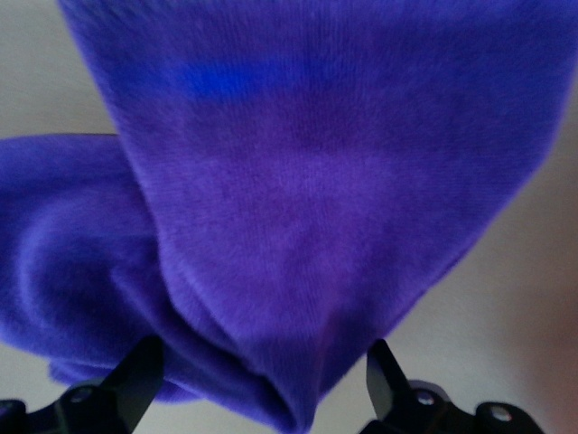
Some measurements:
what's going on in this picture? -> a purple, fuzzy cloth hangs down in folds near the two black fingers of a gripper, with a plain pale surface behind it.
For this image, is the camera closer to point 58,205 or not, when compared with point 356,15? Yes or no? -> no
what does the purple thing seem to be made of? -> soft, fuzzy fabric
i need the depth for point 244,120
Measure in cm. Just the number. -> 10.1
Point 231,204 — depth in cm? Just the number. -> 11.0
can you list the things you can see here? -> a purple cloth, two black gripper fingers and a pale surface behind them.
